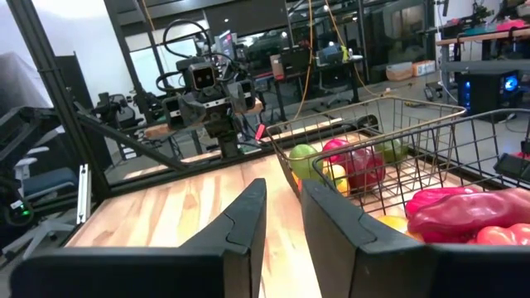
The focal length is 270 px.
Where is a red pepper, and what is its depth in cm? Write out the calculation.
Location: (451, 219)
Edge pixels: (467, 194), (471, 237)
Span in the image = √((471 - 467)² + (237 - 194)²) = 43 px
Actual span ≈ 4.4 cm
Depth = focal length × actual span / span in the image = 270 × 4.4 / 43 = 27.6 cm
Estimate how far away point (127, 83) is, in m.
3.794
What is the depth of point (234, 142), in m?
0.742
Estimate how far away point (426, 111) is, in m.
3.364
